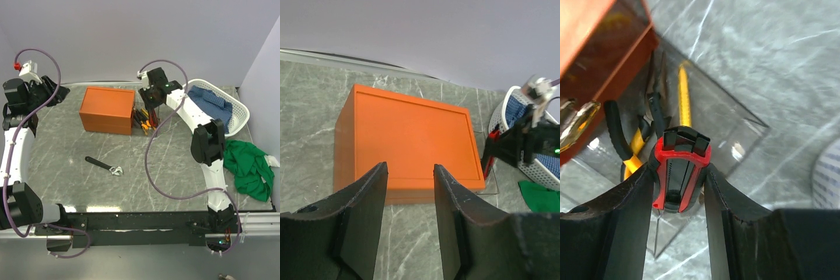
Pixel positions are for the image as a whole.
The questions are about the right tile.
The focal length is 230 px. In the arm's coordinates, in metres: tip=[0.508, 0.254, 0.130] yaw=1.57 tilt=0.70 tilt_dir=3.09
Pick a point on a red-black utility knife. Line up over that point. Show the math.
Red-black utility knife: at (677, 181)
Where the gripper would land: (679, 167)
Error right in the picture ≈ -0.001 m
Error up in the picture ≈ -0.005 m
Picture right, in the arm's axes = (cos(yaw), sin(yaw)) = (cos(1.57), sin(1.57)) = (0.001, 1.000)
Picture up, in the arm's axes = (-sin(yaw), cos(yaw)) = (-1.000, 0.001)
Move = error right × picture right + error up × picture up = -0.001 × (0.001, 1.000) + (-0.005) × (-1.000, 0.001) = (0.005, -0.001) m
Target = tip + move = (0.508, 0.254) + (0.005, -0.001) = (0.513, 0.253) m
Distance to move = √(0.005² + (-0.001)²) = 0.005 m
Lined up before the move (within 0.02 m)? 0.005 < 0.02, so yes
